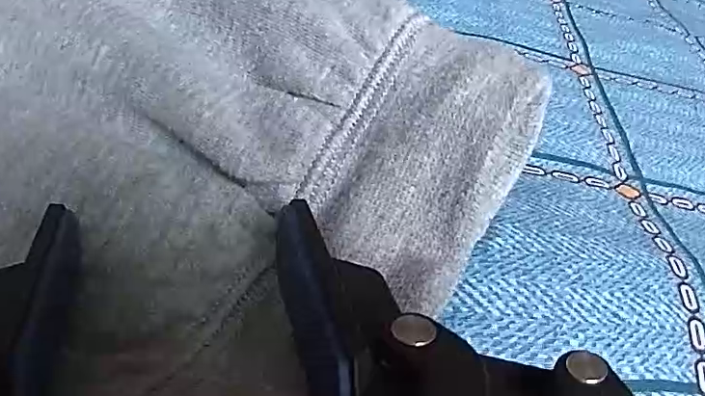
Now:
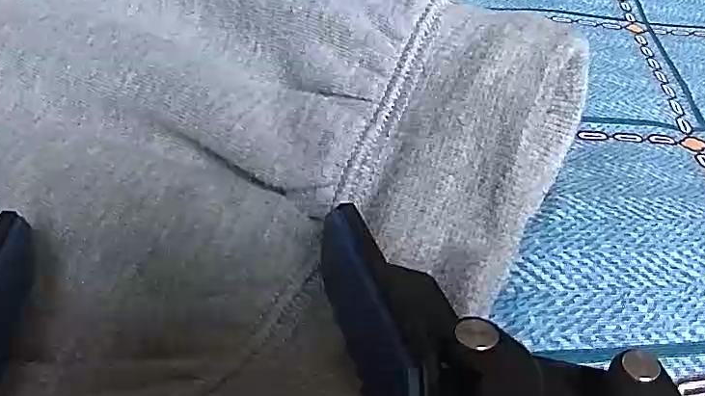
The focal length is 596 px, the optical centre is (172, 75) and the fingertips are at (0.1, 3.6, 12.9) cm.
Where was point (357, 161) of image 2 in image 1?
[321, 163]
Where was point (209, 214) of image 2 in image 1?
[168, 203]
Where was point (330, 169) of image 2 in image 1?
[294, 167]
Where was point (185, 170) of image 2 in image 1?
[146, 155]
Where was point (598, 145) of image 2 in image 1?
[536, 180]
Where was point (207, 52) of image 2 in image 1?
[176, 36]
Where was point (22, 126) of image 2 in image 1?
out of view
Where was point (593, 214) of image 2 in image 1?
[530, 246]
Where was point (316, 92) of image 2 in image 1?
[286, 92]
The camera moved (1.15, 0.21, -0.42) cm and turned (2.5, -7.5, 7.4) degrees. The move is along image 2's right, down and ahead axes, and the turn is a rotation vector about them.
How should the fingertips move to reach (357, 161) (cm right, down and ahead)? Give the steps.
Match in image 1: (321, 163)
Lens distortion: small
With the camera's turn undone = (321, 163) rotated by (-2.5, 7.5, -7.4) degrees = (421, 168)
Disparity in x = 421 − 357 = 64 px
Pixels from centre = 421 − 172 = 249 px
Depth = (focal length × move right − pixels from centre × move ahead) ÷ disparity = (596 × 1.15 − 249 × (-0.42)) ÷ 64 = (685.4 − (-104.58)) ÷ 64 = 789.98 ÷ 64 = 12.3 cm
Right of the camera ≈ 4.0 cm
Down from the camera ≈ 1.9 cm
Offset = (right, down, depth) − fingertips = (4.0, 1.9, 12.3) − (0.1, 3.6, 12.9) = (3.9, -1.7, -0.6) cm
Between the fingers? no
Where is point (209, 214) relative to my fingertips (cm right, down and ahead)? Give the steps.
Match in image 1: (168, 203)
Lens distortion: small
With the camera's turn undone = (168, 203) rotated by (-2.5, 7.5, -7.4) degrees = (265, 226)
Disparity in x = 265 − 209 = 56 px
Pixels from centre = 265 − 172 = 93 px
Depth = (focal length × move right − pixels from centre × move ahead) ÷ disparity = (596 × 1.15 − 93 × (-0.42)) ÷ 56 = (685.4 − (-39.06)) ÷ 56 = 724.46 ÷ 56 = 12.9 cm
Right of the camera = (x − centre x) × depth ÷ focal length = (209 − 172) × 12.9 ÷ 596 = 0.8 cm
Down from the camera = (y − centre y) × depth ÷ focal length = (214 − 75) × 12.9 ÷ 596 = 3.0 cm
Offset = (right, down, depth) − fingertips = (0.8, 3.0, 12.9) − (0.1, 3.6, 12.9) = (0.7, -0.6, 0.0) cm
Between the fingers? yes
